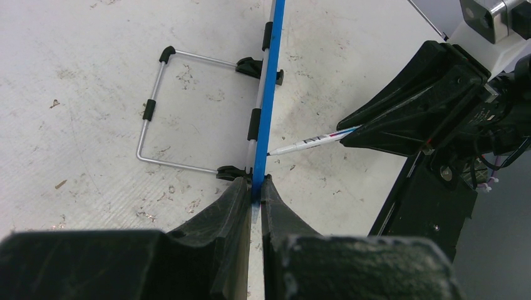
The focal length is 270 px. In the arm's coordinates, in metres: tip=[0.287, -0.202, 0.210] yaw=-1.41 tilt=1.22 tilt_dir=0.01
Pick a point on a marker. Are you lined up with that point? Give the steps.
Marker: at (317, 140)
Spot straight below the gripper: (199, 212)
Gap right in the picture ≈ 0.099 m
Gap up in the picture ≈ 0.069 m
Picture right, in the arm's axes = (cos(yaw), sin(yaw)) = (cos(-1.41), sin(-1.41)) = (0.160, -0.987)
Picture up, in the arm's axes = (-sin(yaw), cos(yaw)) = (0.987, 0.160)
Move = gap right · picture right + gap up · picture up = 0.099 · (0.160, -0.987) + 0.069 · (0.987, 0.160) = (0.084, -0.087) m
Target = tip + move = (0.287, -0.202) + (0.084, -0.087) = (0.371, -0.289) m
Length of the move = √(0.084² + (-0.087)²) = 0.121 m
Lined up (within 0.02 m)? 0.121 ≥ 0.02, so no
